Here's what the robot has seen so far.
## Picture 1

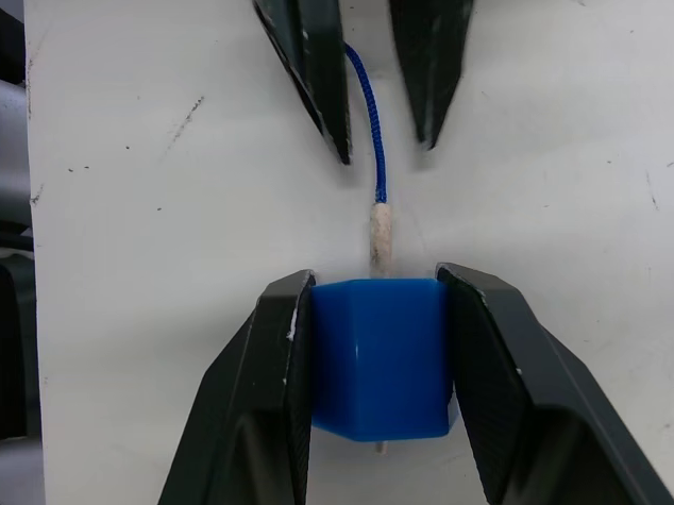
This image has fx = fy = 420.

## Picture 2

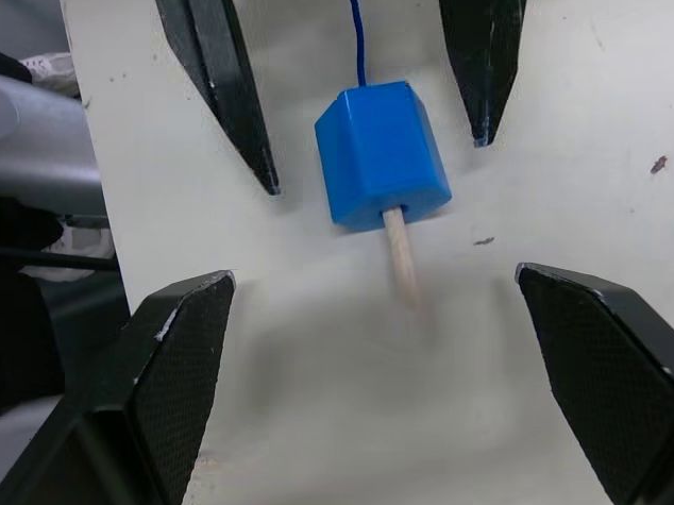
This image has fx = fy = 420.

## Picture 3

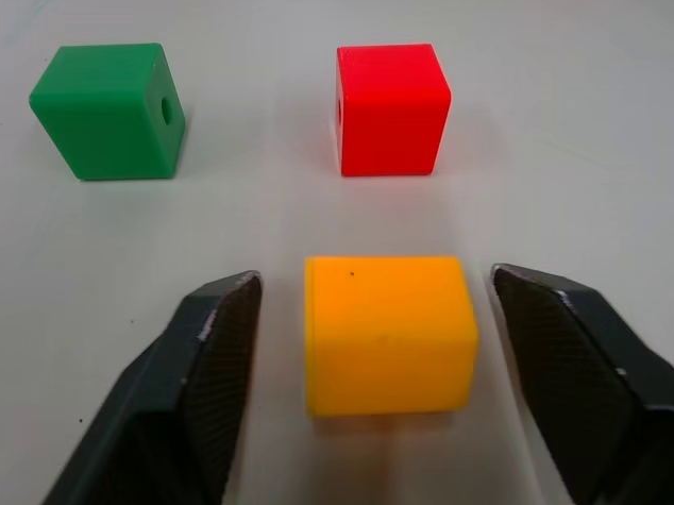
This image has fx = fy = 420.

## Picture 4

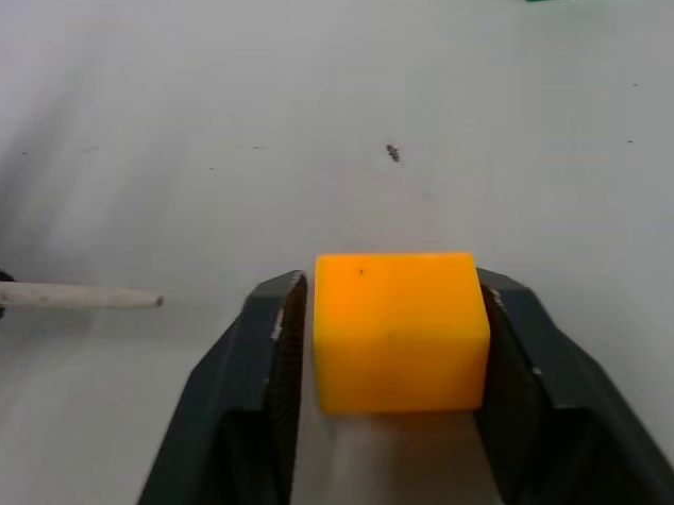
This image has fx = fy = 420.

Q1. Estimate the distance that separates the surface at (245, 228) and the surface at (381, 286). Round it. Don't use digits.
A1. Six centimetres.

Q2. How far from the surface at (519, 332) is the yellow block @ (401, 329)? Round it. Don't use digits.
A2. Two centimetres.

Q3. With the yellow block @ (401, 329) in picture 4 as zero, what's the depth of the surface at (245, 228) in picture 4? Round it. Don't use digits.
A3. Five centimetres.

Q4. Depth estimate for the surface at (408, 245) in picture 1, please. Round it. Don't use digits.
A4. Eleven centimetres.

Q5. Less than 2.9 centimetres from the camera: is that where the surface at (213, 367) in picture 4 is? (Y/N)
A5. N.

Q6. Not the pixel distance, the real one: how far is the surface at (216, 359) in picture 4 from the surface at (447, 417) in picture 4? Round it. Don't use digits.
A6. Five centimetres.

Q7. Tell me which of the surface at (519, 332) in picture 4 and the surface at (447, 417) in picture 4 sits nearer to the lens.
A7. The surface at (519, 332) in picture 4.

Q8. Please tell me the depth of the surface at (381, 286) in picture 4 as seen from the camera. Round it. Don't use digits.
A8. Eight centimetres.

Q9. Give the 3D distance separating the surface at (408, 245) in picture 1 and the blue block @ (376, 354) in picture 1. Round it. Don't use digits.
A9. Four centimetres.

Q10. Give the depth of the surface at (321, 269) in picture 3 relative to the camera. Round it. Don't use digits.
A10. Nine centimetres.

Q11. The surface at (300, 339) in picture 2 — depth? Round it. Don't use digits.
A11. Twelve centimetres.

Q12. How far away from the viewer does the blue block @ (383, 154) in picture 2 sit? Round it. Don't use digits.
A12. Ten centimetres.

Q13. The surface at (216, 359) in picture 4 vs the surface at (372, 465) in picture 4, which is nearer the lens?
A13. The surface at (216, 359) in picture 4.

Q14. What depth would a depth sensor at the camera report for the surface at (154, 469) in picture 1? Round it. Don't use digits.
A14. Nine centimetres.

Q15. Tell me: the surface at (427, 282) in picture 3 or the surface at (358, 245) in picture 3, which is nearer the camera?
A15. The surface at (427, 282) in picture 3.

